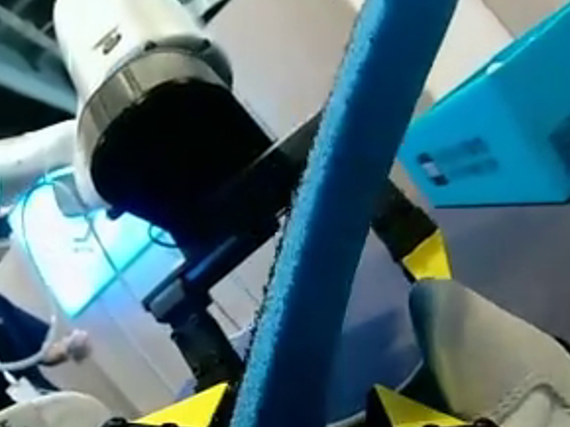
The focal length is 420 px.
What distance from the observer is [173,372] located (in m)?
1.85

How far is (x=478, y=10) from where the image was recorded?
175.8cm

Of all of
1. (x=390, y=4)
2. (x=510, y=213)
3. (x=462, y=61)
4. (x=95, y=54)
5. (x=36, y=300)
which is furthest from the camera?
(x=36, y=300)

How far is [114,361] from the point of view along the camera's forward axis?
6.198 ft

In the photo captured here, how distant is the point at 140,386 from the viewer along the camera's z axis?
74.60 inches

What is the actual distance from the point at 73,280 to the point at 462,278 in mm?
1879

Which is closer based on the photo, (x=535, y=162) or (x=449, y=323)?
(x=449, y=323)

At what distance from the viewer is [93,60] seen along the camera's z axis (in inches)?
8.60

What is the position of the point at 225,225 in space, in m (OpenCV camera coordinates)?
(-0.028, 0.005, 0.191)

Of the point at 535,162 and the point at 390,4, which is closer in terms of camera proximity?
the point at 390,4

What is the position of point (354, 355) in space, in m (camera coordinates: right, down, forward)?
(0.072, 0.147, 0.409)

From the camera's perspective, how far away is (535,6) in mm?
1598

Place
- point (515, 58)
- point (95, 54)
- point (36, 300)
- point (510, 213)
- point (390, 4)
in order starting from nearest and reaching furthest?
1. point (390, 4)
2. point (95, 54)
3. point (515, 58)
4. point (510, 213)
5. point (36, 300)

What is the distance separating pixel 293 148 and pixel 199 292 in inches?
3.16

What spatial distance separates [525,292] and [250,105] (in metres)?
1.81

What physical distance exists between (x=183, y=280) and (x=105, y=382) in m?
2.14

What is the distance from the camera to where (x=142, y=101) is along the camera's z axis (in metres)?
0.14

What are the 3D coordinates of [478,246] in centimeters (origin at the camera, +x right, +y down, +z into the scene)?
(20.5, 3.4, 40.5)

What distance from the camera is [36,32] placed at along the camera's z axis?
4525 mm

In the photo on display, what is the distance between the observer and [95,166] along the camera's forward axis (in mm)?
142

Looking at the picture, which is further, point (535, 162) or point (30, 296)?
point (30, 296)

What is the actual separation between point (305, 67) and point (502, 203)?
4.922 feet

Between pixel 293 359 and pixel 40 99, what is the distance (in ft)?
21.57
